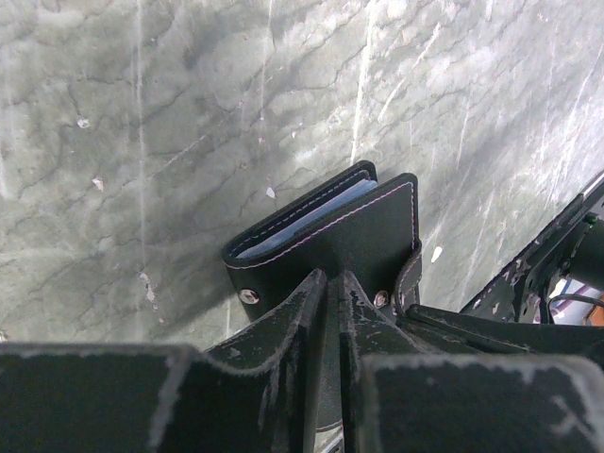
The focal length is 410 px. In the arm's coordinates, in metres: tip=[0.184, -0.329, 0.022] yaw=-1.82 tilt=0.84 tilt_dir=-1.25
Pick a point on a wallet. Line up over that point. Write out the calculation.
Wallet: pixel (346, 228)
Where the gripper would land: (299, 256)
Offset right in the image: about 0.009 m
Offset up in the image: about 0.017 m
Image right, in the arm's axes = (cos(yaw), sin(yaw)) = (cos(-1.82), sin(-1.82)) = (-0.247, -0.969)
Image up, in the arm's axes = (-sin(yaw), cos(yaw)) = (0.969, -0.247)
Move = offset right * image right + offset up * image up = 0.009 * (-0.247, -0.969) + 0.017 * (0.969, -0.247) = (0.014, -0.013) m
New position = tip + move = (0.184, -0.329) + (0.014, -0.013) = (0.198, -0.342) m
Distance to move = sqrt(0.014^2 + (-0.013)^2) = 0.019 m
Already lined up (within 0.02 m)? 0.019 < 0.02, so yes
